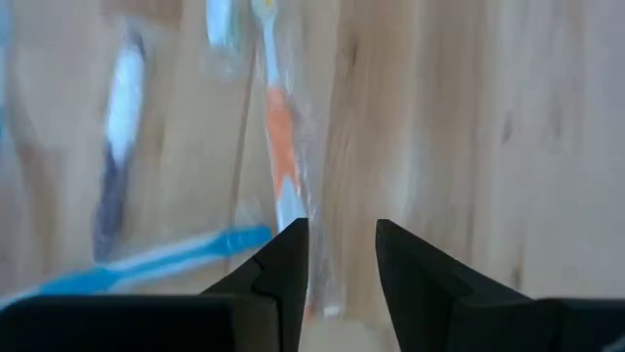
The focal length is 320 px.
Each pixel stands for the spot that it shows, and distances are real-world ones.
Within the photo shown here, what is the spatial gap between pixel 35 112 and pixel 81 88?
28 mm

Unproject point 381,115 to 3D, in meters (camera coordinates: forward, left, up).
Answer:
(0.168, -0.036, 0.033)

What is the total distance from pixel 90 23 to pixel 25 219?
11.2 centimetres

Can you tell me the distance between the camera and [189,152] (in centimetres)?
16.8

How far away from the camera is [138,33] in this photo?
175mm

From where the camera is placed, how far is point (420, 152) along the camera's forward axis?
0.166 m

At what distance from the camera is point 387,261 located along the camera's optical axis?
9.1cm

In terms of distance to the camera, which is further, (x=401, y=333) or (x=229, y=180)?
(x=229, y=180)

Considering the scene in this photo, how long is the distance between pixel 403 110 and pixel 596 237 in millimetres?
116

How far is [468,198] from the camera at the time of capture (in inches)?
6.42

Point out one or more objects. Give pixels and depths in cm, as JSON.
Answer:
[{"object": "orange-handled wrapped toothbrush", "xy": [281, 147], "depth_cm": 16.7}]

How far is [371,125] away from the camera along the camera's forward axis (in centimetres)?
16.8

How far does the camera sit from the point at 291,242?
84 mm

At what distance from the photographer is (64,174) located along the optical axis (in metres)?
0.168

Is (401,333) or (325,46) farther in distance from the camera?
(325,46)

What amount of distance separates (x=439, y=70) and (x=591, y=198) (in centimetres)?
10.1

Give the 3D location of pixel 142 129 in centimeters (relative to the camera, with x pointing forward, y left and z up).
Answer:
(16.9, 9.2, 2.6)
